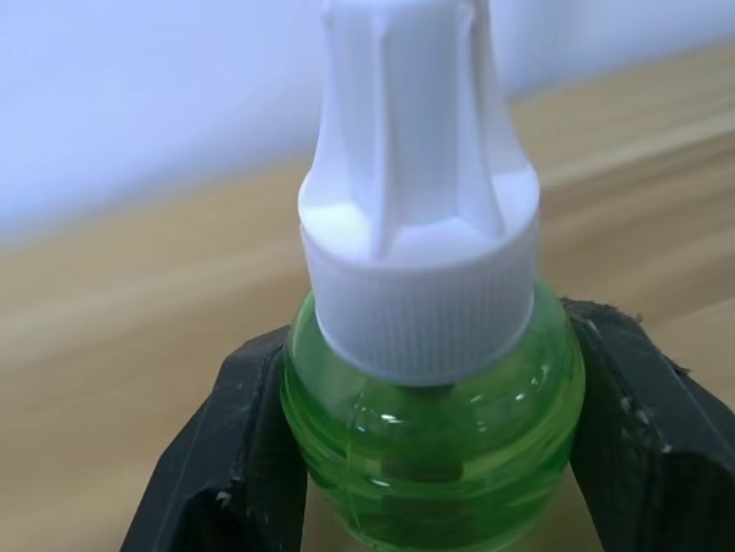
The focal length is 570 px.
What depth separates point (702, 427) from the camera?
0.06 metres

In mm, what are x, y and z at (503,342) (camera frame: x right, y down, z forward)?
(15, 8, 64)

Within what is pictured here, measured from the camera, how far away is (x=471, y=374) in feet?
0.21

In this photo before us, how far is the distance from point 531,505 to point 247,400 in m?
0.04

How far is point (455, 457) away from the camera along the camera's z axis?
68 millimetres

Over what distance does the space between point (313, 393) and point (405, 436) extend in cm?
1.3

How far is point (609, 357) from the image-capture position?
0.07 metres

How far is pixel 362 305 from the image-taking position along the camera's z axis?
61 millimetres

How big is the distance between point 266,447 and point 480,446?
0.085 ft

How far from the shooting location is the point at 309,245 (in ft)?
0.21

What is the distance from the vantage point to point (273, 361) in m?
0.08

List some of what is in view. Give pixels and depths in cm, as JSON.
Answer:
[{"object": "liquid bottle", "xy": [429, 430], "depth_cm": 6.7}, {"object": "white ribbed cap", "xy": [415, 213], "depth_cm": 5.9}]

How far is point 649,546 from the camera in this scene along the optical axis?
0.06m

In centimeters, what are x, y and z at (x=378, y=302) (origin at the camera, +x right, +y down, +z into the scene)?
(0.1, 0.3, 6.0)
